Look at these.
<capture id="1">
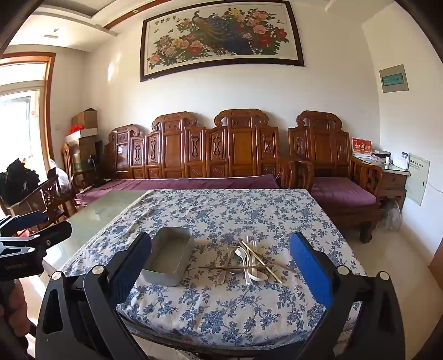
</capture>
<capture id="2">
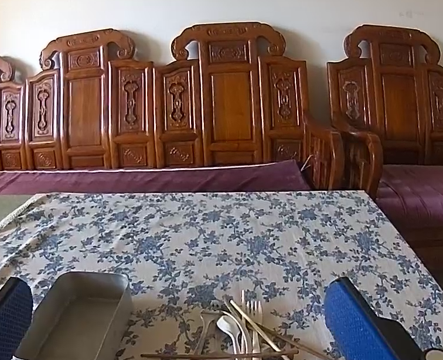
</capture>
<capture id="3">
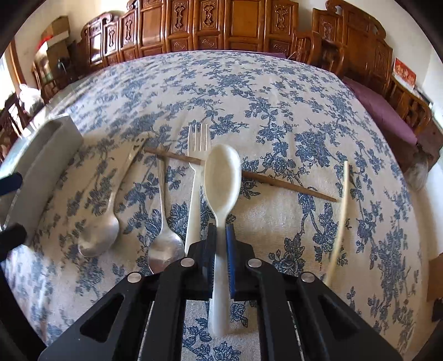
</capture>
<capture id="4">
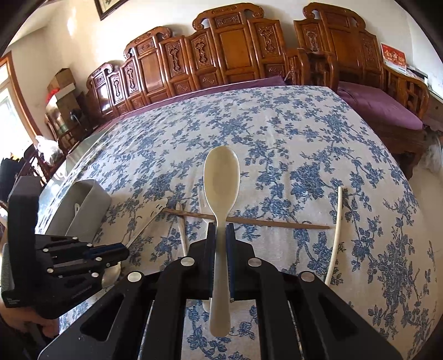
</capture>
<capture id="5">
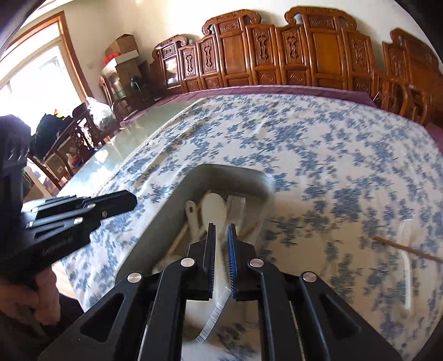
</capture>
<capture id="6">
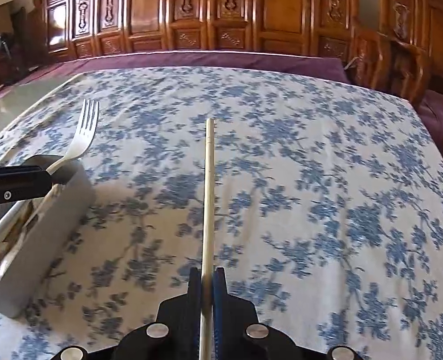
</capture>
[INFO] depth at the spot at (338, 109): 0.5 m
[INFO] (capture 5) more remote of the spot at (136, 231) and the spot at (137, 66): the spot at (137, 66)
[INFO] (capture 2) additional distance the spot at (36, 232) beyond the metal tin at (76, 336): 0.3 m
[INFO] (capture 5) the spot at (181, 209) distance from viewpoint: 0.2 m
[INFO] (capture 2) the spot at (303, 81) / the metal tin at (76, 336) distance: 1.4 m
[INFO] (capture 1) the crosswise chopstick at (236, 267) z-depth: 0.4 m
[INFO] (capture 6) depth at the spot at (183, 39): 1.3 m
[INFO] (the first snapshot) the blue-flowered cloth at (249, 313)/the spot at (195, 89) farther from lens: the spot at (195, 89)
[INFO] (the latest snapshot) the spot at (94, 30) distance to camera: 1.4 m
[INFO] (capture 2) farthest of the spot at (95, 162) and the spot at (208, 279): the spot at (95, 162)
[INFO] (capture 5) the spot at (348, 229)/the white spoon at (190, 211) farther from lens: the white spoon at (190, 211)
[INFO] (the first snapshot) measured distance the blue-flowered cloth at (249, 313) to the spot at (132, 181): 1.7 m
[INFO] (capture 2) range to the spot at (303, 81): 1.6 m
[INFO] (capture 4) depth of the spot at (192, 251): 0.1 m
